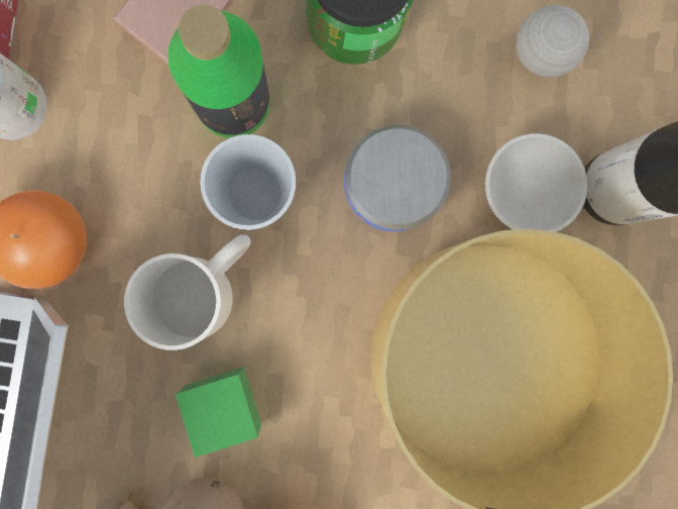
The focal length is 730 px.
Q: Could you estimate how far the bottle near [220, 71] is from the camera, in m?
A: ~0.467 metres
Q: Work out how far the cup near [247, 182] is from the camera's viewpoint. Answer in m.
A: ~0.610 metres
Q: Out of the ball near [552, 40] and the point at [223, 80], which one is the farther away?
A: the ball near [552, 40]
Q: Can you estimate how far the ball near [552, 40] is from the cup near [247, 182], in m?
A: ~0.267 metres
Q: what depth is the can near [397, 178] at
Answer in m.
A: ~0.584 metres
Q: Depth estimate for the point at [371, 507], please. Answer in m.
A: ~0.609 metres
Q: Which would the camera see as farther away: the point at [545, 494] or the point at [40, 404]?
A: the point at [545, 494]
